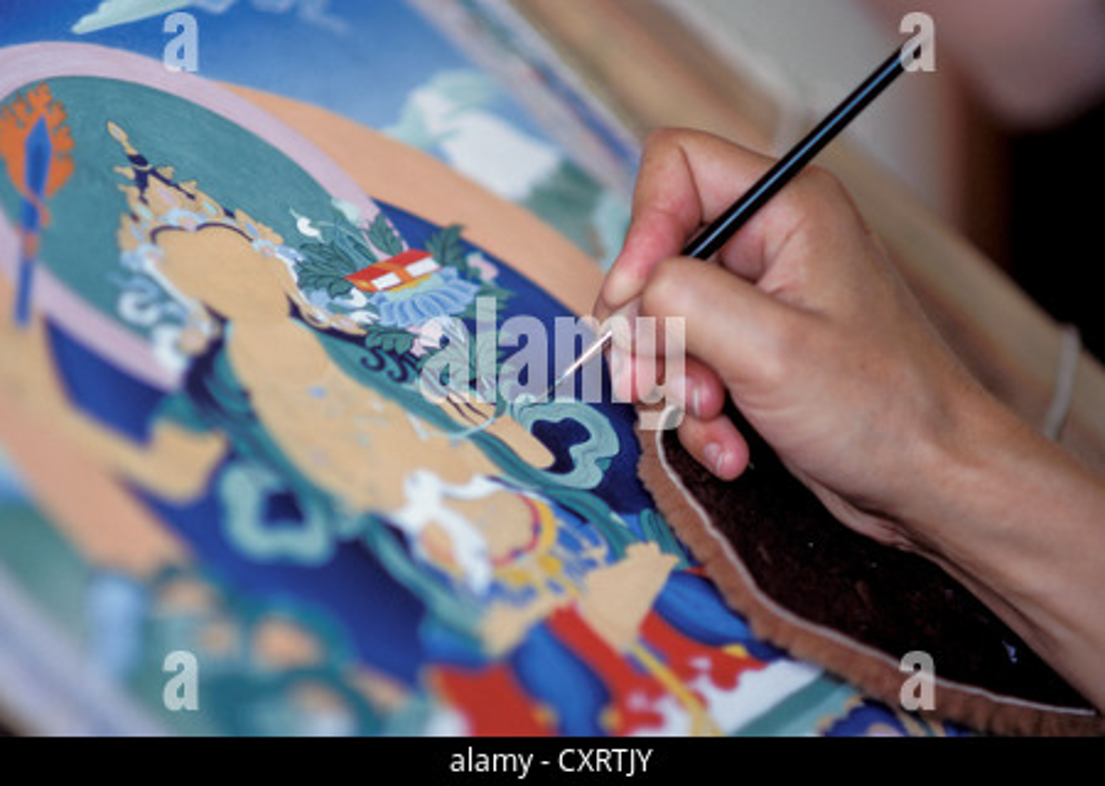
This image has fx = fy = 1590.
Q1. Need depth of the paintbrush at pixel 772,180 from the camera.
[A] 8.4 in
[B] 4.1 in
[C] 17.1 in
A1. C

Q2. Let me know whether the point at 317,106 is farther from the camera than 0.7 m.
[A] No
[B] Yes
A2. A

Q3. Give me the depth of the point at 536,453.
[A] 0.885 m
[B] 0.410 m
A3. B

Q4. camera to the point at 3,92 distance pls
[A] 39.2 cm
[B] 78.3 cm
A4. A

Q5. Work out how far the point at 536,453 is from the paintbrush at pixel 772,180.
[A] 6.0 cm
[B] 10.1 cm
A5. B

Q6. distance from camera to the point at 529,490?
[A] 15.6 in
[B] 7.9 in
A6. A

